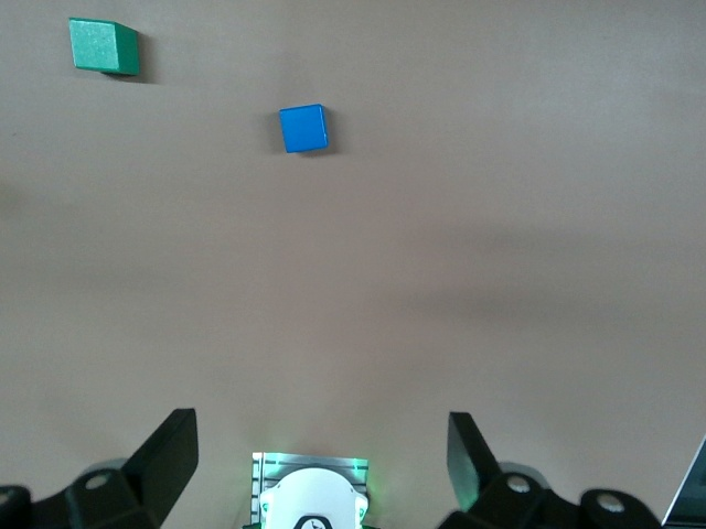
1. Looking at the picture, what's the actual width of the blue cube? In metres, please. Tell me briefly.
I'd say 0.053m.
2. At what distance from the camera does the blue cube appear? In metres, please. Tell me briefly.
It's roughly 0.498m from the lens.
